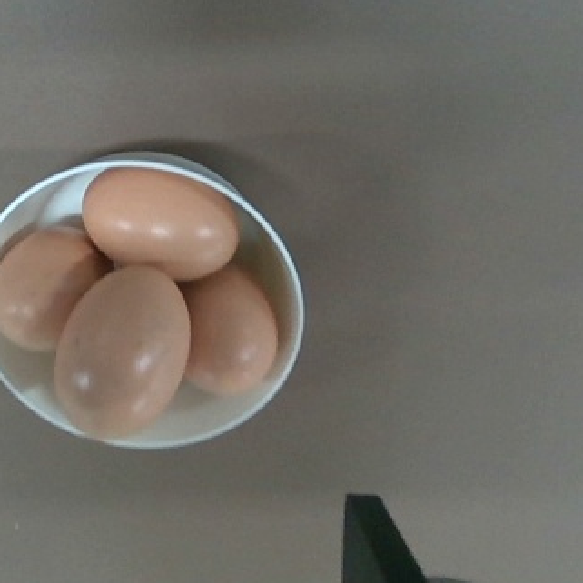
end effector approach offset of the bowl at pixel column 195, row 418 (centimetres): 11.1
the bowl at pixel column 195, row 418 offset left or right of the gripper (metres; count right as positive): 0.014
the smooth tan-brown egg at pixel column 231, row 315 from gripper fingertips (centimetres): 9.9
